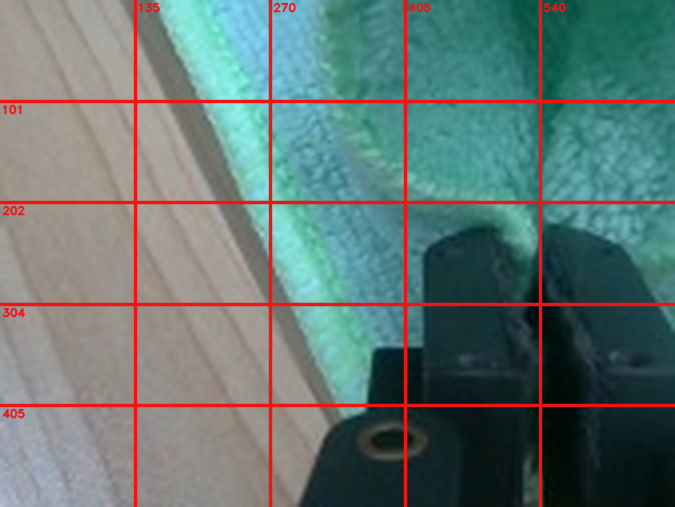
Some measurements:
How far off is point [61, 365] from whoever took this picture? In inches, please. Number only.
5.0
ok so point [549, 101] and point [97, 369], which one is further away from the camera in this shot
point [97, 369]
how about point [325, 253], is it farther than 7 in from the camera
No
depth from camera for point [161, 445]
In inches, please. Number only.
4.7
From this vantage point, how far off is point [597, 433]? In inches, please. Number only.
2.7
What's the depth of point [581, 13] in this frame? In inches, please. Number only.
3.8
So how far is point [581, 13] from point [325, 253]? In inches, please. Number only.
1.6
